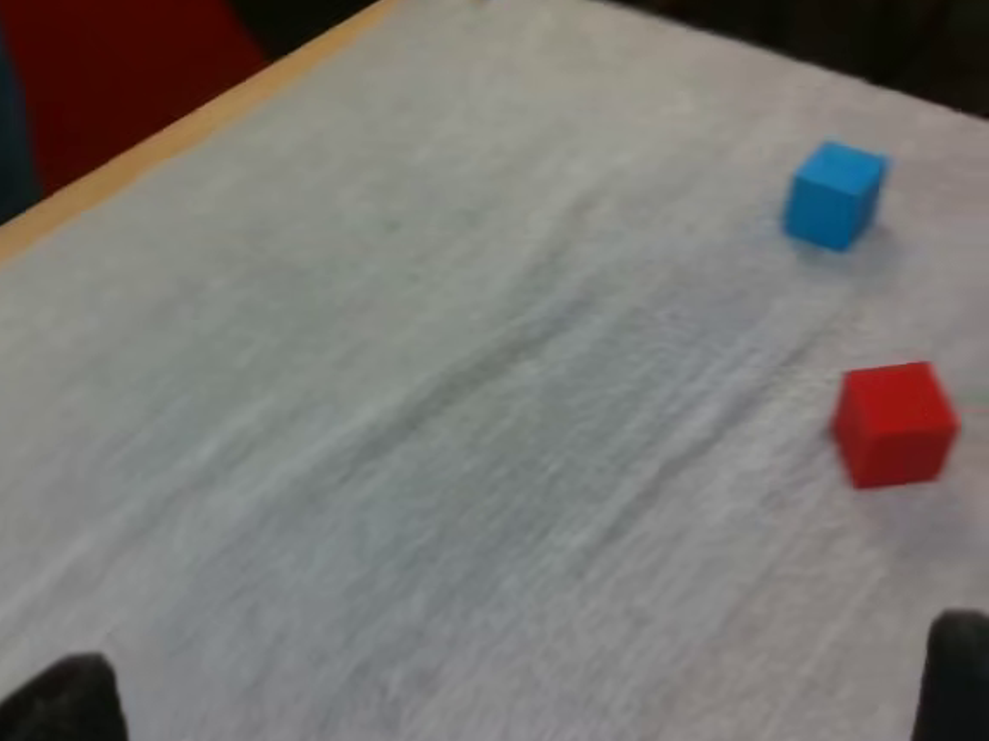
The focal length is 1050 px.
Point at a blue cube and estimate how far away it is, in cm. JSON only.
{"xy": [838, 186], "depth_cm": 54.7}
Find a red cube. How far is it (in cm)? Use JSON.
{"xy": [895, 427], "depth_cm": 43.4}
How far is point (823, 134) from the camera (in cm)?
63.7
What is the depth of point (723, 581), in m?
0.427
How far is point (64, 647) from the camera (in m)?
0.445
